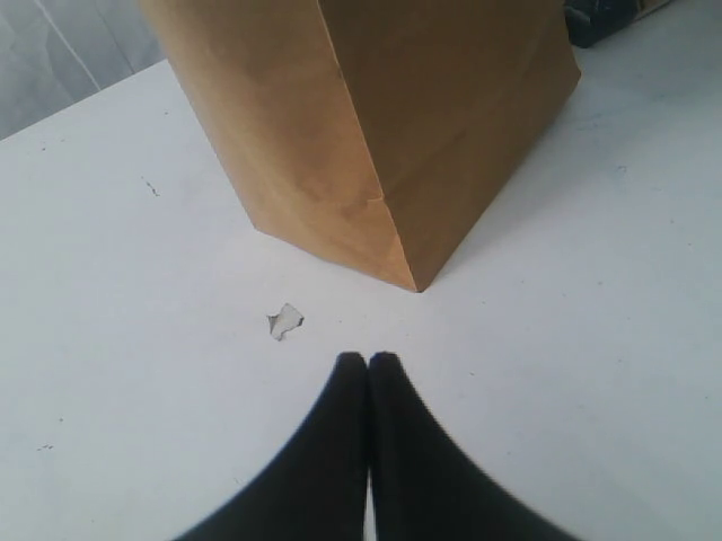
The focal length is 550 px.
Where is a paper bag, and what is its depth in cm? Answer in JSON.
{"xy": [367, 123], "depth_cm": 23.2}
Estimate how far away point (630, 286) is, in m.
0.281
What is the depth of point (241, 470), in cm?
26.2
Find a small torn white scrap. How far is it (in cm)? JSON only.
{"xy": [289, 318], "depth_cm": 32.2}
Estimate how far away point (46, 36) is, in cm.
67.4
